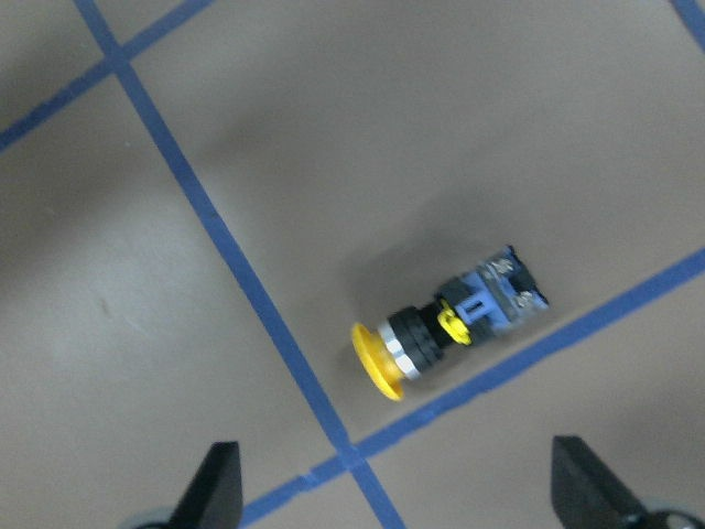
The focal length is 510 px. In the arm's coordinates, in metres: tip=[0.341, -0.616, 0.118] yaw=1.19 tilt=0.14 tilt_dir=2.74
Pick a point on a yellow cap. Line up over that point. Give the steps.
Yellow cap: at (382, 369)
Spot straight below the gripper: (380, 387)
Error right in the image: about 0.002 m
Error up in the image: about 0.008 m
Image right, in the arm's axes = (cos(yaw), sin(yaw)) = (cos(1.19), sin(1.19)) = (0.372, 0.928)
Image up, in the arm's axes = (-sin(yaw), cos(yaw)) = (-0.928, 0.372)
Move = error right * image right + error up * image up = 0.002 * (0.372, 0.928) + 0.008 * (-0.928, 0.372) = (-0.007, 0.005) m
Goal = tip + move = (0.341, -0.616) + (-0.007, 0.005) = (0.334, -0.611) m
Length of the move = sqrt((-0.007)^2 + 0.005^2) = 0.009 m
Lined up already (within 0.02 m)? 0.009 < 0.02, so yes
